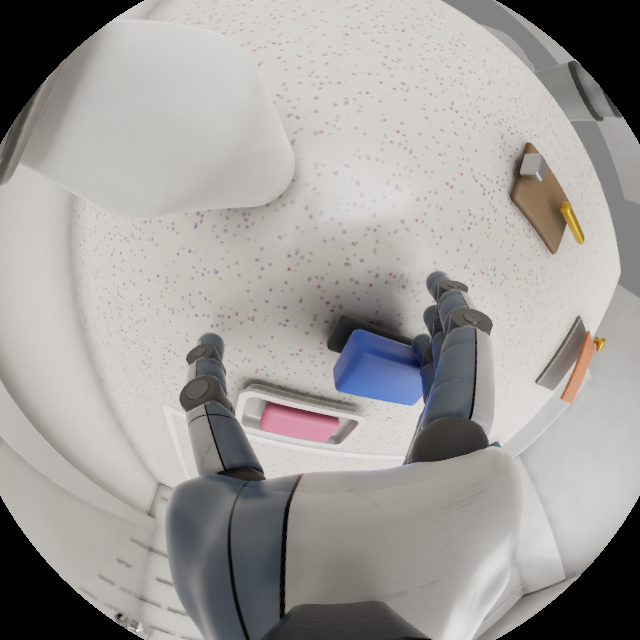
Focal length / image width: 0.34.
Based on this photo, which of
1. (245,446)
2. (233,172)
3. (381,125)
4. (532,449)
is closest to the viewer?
(233,172)

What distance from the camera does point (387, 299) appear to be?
16.0 centimetres

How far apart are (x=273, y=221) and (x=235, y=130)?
10.7cm

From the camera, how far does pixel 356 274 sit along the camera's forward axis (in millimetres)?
150

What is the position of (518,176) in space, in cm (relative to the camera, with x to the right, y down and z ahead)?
(16.3, -11.8, 9.9)

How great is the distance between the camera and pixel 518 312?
169mm

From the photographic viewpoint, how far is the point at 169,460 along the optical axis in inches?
12.78

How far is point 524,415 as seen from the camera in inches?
11.70

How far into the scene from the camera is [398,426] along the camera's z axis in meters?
0.246

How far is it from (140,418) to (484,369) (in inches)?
16.36

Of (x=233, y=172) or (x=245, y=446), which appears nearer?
(x=233, y=172)

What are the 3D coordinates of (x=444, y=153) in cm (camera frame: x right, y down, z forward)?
(8.7, -11.6, 10.4)

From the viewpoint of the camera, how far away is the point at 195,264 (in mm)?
141

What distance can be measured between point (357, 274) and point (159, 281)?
0.157 meters

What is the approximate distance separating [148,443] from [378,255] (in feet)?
1.639

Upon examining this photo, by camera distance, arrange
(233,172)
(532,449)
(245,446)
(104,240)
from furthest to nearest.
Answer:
(532,449) → (104,240) → (245,446) → (233,172)

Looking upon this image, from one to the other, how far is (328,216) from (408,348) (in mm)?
103

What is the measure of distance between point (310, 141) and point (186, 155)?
11.6 centimetres

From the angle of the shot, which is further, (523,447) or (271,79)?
(523,447)

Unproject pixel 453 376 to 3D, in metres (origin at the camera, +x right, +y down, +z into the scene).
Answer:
(0.035, 0.015, 0.049)

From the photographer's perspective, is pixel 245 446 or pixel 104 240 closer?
pixel 245 446

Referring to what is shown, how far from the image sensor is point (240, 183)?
1.99 inches

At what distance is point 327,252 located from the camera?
0.142 meters
